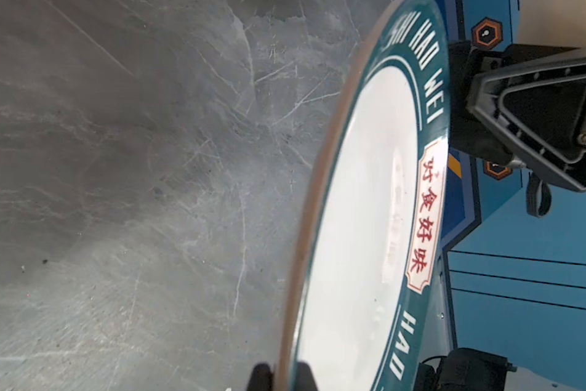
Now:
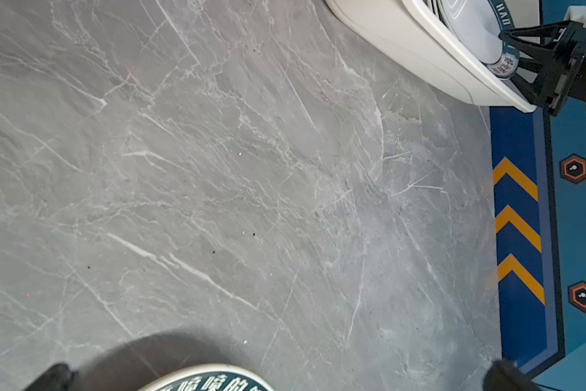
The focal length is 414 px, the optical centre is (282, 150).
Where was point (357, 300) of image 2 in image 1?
[240, 267]
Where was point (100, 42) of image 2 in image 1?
out of view
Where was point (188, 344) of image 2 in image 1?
out of view
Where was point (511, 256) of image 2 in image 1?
hidden
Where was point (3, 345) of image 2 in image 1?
out of view
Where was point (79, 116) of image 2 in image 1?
out of view
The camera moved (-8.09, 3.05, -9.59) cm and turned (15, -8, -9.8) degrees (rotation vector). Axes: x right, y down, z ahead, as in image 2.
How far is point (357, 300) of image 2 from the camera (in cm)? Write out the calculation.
Match in image 1: (240, 267)
Lens distortion: small, but non-square pixels can throw off triangulation
Estimated depth ≈ 38.8 cm
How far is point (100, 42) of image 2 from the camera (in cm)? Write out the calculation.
Match in image 1: out of view, so can't triangulate
Estimated depth ≈ 22.6 cm
